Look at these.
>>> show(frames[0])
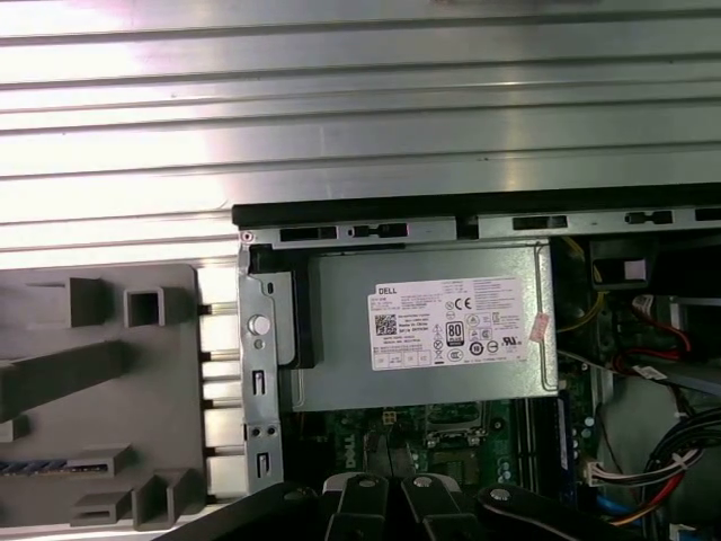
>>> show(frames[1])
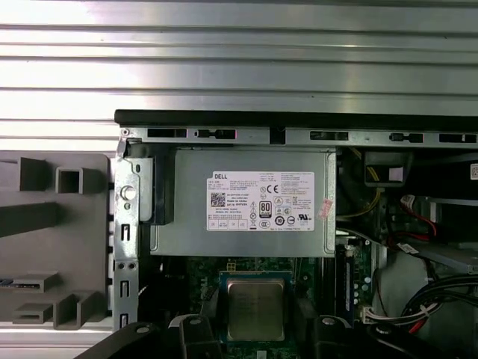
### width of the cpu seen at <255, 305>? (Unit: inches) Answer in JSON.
{"estimate_in": 1.1}

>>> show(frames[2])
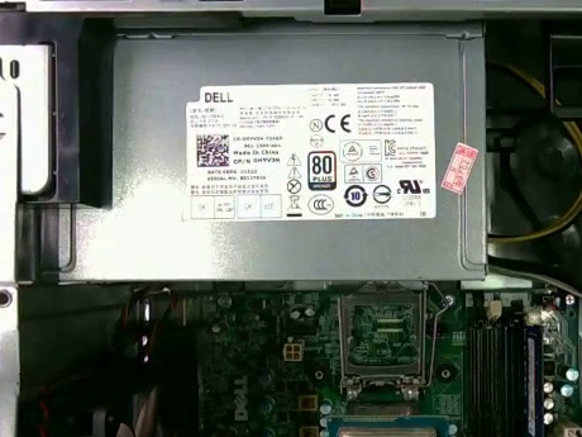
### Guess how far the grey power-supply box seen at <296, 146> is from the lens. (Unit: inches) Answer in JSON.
{"estimate_in": 6.2}

